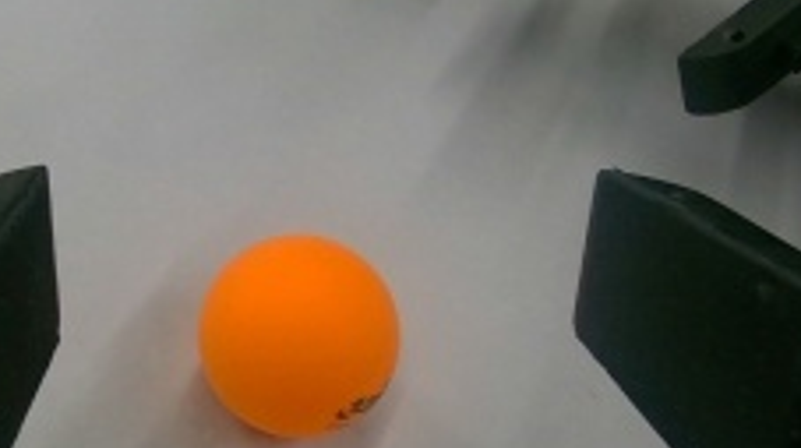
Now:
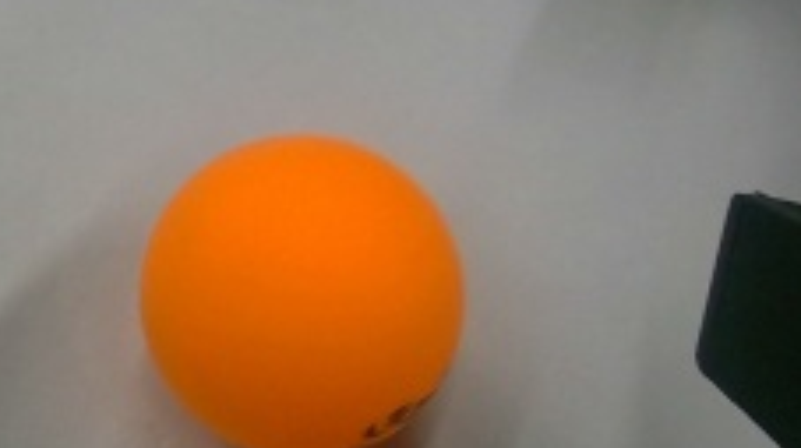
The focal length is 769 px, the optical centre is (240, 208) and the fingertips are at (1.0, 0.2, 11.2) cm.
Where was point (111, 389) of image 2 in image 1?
[171, 398]
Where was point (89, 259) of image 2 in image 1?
[157, 312]
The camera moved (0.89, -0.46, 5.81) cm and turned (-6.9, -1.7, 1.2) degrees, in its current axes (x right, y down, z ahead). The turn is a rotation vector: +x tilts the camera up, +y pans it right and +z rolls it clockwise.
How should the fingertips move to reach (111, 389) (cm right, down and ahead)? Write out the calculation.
In image 1: (171, 398)
Lens distortion: small
Corrected for the turn = (171, 398) rotated by (6.9, 1.7, -1.2) degrees = (198, 303)
Disparity in x = 198 - 111 = 87 px
Pixels from centre = 198 - 240 = -42 px
Depth = (focal length × move right - pixels from centre × move ahead) / disparity = (769 × 0.89 - (-42) × 5.81) / 87 = (684.41 - (-244.02)) / 87 = 928.43 / 87 = 10.7 cm
Right of the camera = (x - centre x) × depth / focal length = (111 - 240) × 10.7 / 769 = -1.8 cm
Down from the camera = (y - centre y) × depth / focal length = (389 - 208) × 10.7 / 769 = 2.5 cm
Offset = (right, down, depth) - fingertips = (-1.8, 2.5, 10.7) - (1.0, 0.2, 11.2) = (-2.8, 2.3, -0.5) cm
Would closing now pinch that exact spot? no
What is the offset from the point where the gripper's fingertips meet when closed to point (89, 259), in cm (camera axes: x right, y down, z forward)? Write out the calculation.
In image 1: (157, 312)
Lens distortion: small
Corrected for the turn = (157, 312) rotated by (6.9, 1.7, -1.2) degrees = (182, 220)
Disparity in x = 182 - 89 = 93 px
Pixels from centre = 182 - 240 = -58 px
Depth = (focal length × move right - pixels from centre × move ahead) / disparity = (769 × 0.89 - (-58) × 5.81) / 93 = (684.41 - (-336.98)) / 93 = 1021.39 / 93 = 11.0 cm
Right of the camera = (x - centre x) × depth / focal length = (89 - 240) × 11.0 / 769 = -2.2 cm
Down from the camera = (y - centre y) × depth / focal length = (259 - 208) × 11.0 / 769 = 0.7 cm
Offset = (right, down, depth) - fingertips = (-2.2, 0.7, 11.0) - (1.0, 0.2, 11.2) = (-3.2, 0.5, -0.2) cm
Would closing now pinch that exact spot? maybe
